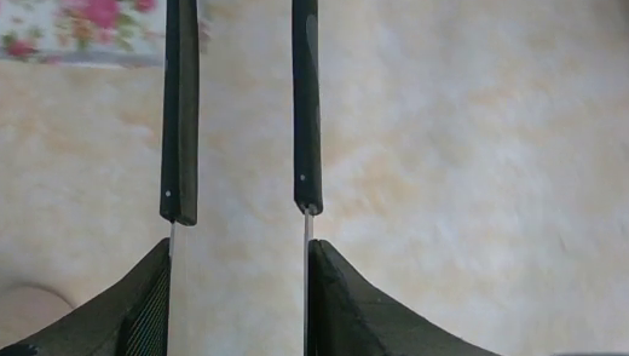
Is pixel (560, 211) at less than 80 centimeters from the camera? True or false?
True
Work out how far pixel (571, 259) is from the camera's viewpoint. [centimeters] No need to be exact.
It's roughly 38 centimeters from the lens.
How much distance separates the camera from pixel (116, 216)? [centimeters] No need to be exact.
It's roughly 36 centimeters from the lens.
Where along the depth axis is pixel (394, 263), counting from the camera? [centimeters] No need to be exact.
The camera is 37 centimeters from pixel (394, 263).
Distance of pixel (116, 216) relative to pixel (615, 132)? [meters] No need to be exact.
Straight line: 0.34 meters.
